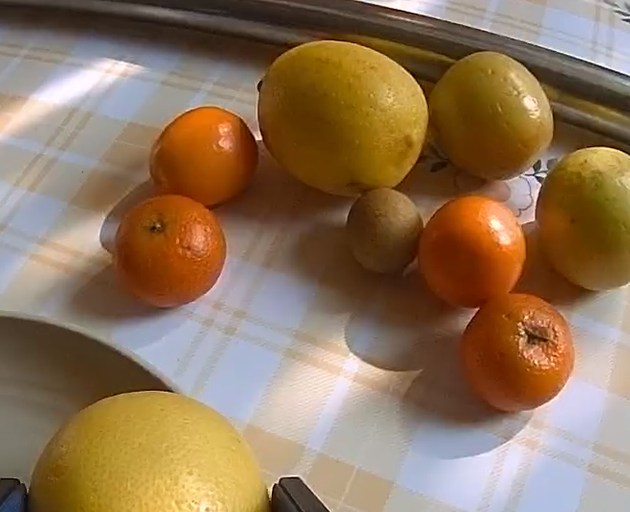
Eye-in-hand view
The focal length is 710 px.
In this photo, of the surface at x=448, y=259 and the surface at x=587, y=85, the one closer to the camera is the surface at x=448, y=259.
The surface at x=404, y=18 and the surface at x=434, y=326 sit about 136 mm from each other.
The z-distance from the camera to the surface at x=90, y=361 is 206 mm.
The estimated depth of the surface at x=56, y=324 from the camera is 207 mm.
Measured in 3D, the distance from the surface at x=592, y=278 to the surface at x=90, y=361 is 167 mm.
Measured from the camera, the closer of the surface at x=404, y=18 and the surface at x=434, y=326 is the surface at x=434, y=326.
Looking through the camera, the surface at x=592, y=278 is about 234 mm away.
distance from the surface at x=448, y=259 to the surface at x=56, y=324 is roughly 123 mm
